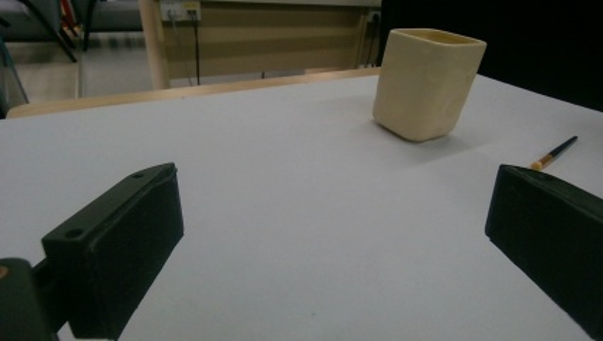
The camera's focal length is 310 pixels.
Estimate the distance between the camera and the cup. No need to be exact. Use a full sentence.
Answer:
Along the camera's viewing axis, the cup is 314 millimetres out.
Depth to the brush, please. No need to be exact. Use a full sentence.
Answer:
Along the camera's viewing axis, the brush is 363 millimetres out.
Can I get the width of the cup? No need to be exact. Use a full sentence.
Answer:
Measured across, the cup comes to 99 millimetres.
